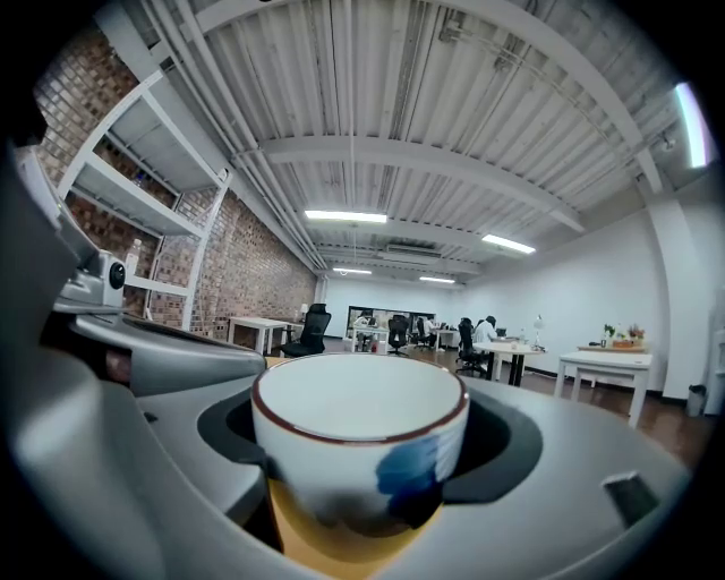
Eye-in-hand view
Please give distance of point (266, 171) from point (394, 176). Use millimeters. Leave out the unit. 1669
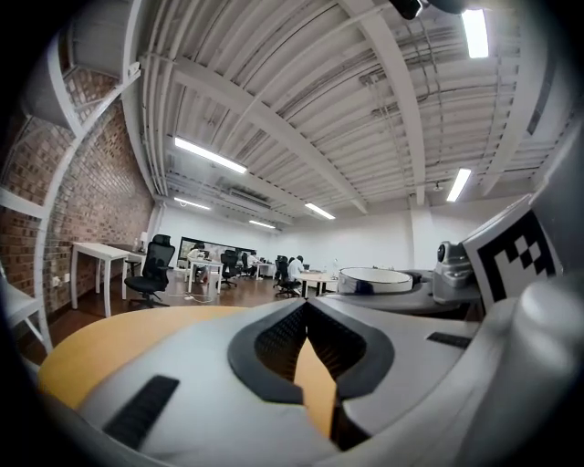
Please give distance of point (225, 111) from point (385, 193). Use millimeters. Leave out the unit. 4049
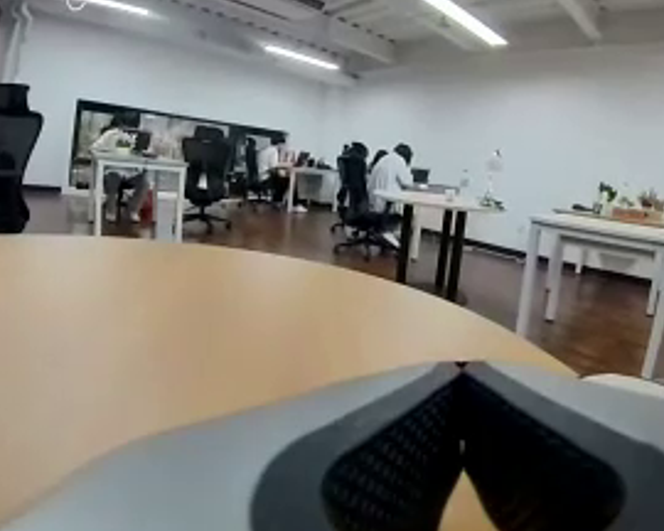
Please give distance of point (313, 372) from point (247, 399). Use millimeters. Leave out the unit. 76
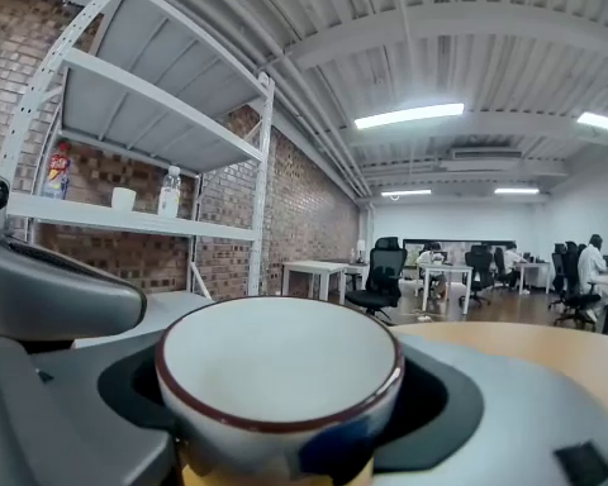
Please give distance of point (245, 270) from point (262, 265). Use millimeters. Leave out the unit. 251
